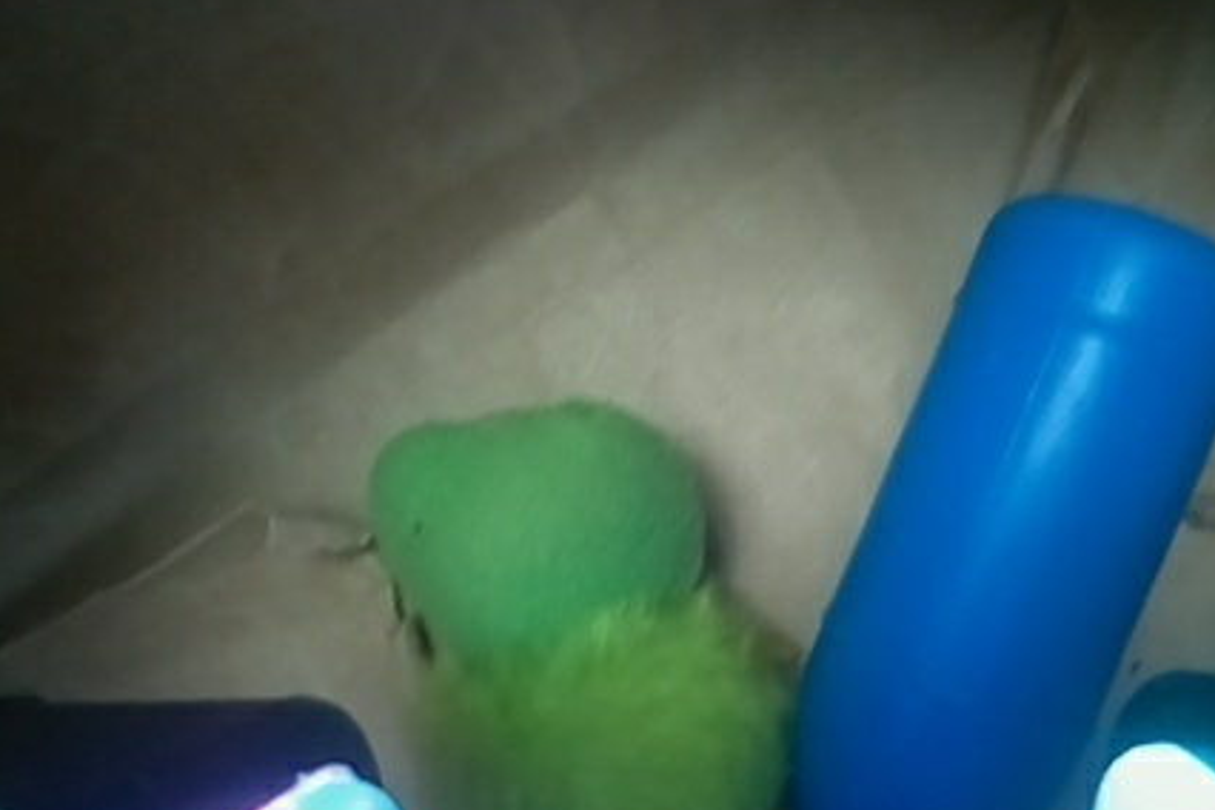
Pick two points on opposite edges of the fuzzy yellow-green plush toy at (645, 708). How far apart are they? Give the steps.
True size ~ 4.2 cm
Edges: (419, 747), (787, 684)
Size in the image = sqrt((787 - 419)**2 + (747 - 684)**2) = 373 px
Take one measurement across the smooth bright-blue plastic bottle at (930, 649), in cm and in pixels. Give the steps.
True size ~ 3.1 cm
Edges: (832, 609), (1093, 717)
Size in the image = sqrt((1093 - 832)**2 + (717 - 609)**2) = 282 px
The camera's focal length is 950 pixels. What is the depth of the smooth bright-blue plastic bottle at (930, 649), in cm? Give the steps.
Distance = focal length * true size / size in the image = 950 * 3.1 / 282 = 10.4 cm
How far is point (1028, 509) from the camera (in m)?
0.097
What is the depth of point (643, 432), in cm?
10.7
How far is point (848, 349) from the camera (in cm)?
12.6
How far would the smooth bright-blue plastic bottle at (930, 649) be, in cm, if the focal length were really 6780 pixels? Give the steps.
Distance = focal length * true size / size in the image = 6780 * 3.1 / 282 = 74.5 cm
